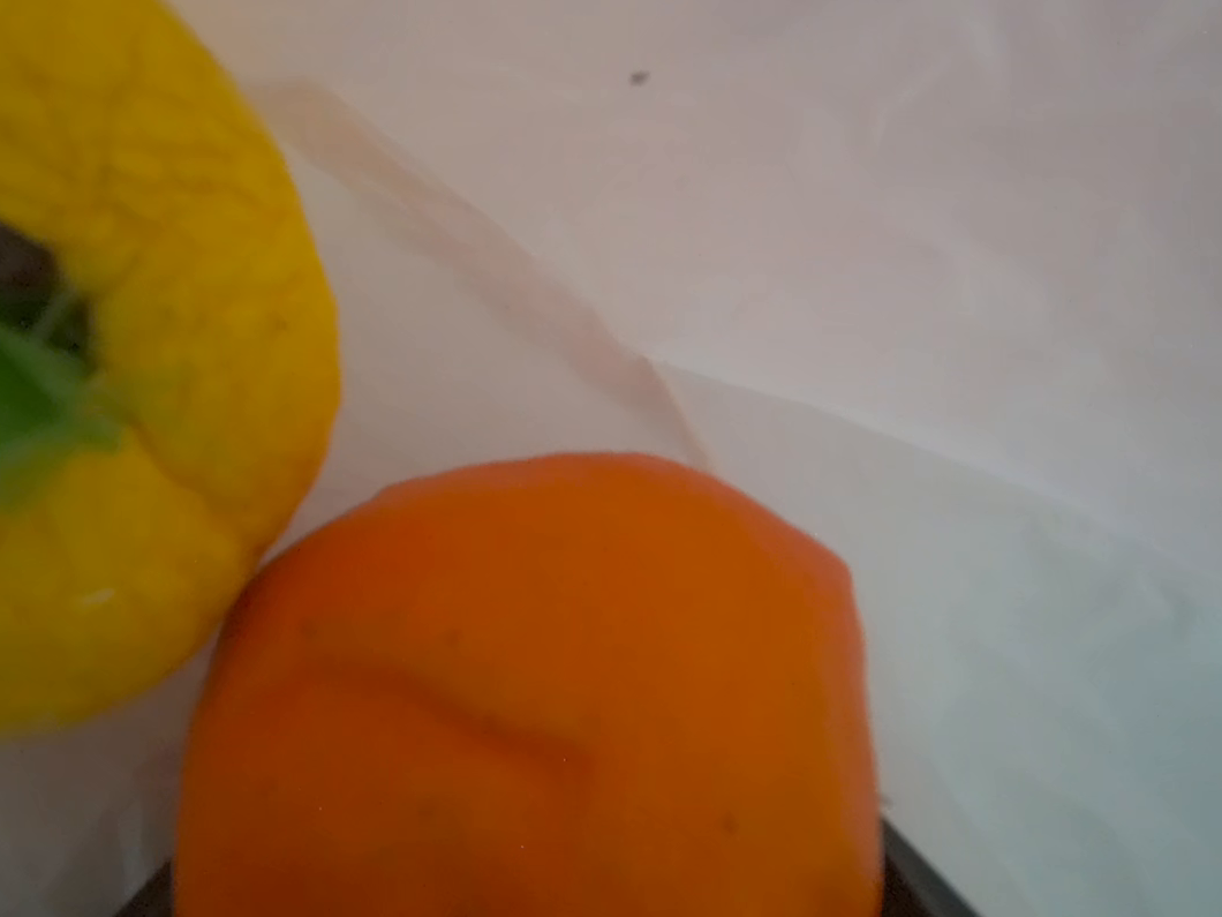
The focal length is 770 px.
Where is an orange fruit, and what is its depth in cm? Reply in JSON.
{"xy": [529, 801], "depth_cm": 6.4}
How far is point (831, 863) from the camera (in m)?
0.070
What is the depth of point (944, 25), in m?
0.180
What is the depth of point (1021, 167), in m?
0.181
